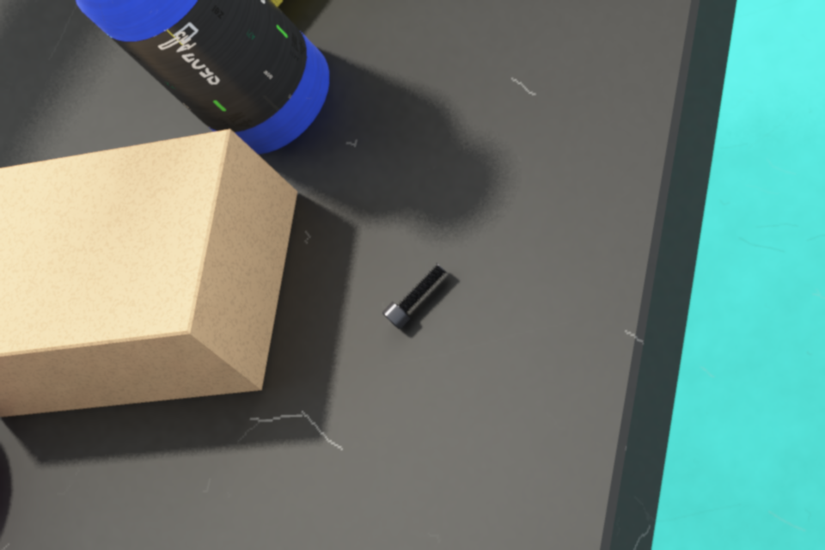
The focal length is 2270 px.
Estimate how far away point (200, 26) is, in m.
0.72
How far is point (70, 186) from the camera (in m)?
0.75
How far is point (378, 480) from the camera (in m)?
0.68
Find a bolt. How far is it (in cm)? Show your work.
Location: (412, 299)
Edge pixels: (390, 321), (443, 268)
Size in pixels = √((443 - 390)² + (321 - 268)²) = 75 px
Actual size ≈ 2.3 cm
Depth = focal length · actual size / size in pixels = 2270 · 2.3 / 75 = 69.6 cm
